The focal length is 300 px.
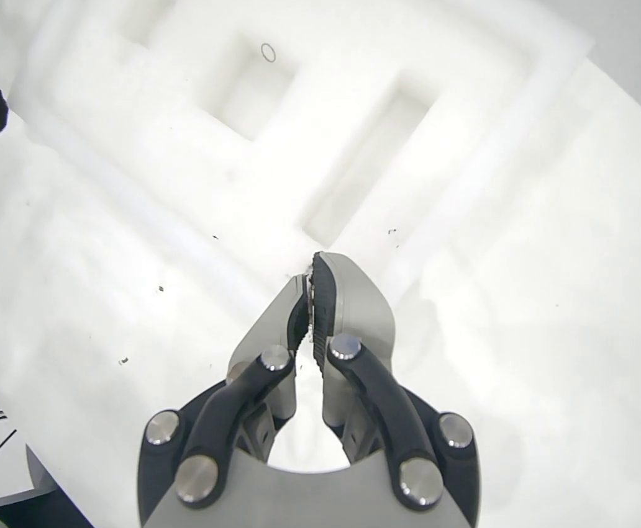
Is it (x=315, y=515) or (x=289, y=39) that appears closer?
(x=315, y=515)

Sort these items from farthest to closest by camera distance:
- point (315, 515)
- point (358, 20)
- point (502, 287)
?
point (502, 287) > point (358, 20) > point (315, 515)

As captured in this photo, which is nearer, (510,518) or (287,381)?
(287,381)

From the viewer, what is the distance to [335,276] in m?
0.088

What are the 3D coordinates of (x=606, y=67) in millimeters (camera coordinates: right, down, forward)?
(166, -115, 157)

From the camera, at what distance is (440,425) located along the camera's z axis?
0.069 meters

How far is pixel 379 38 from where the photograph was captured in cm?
15.4

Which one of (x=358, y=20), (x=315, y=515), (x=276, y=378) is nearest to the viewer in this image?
(x=315, y=515)

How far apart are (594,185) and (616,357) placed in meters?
0.105

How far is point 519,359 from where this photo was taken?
180mm

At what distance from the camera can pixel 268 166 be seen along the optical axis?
17.9cm

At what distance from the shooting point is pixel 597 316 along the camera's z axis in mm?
166

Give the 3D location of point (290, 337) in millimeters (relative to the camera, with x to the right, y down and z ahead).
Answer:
(-10, 23, 93)

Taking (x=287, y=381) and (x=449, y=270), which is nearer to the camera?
(x=287, y=381)

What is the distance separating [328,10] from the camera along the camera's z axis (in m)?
0.159

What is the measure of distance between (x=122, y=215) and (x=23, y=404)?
26.6cm

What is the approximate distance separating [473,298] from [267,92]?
0.179 metres

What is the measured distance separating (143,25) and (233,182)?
0.127 m

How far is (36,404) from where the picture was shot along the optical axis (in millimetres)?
296

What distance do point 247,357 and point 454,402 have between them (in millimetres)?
169

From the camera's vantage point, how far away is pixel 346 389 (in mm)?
75

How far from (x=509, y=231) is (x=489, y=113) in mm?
70

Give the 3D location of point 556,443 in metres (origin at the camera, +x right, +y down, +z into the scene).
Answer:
(0.155, 0.117, 0.178)
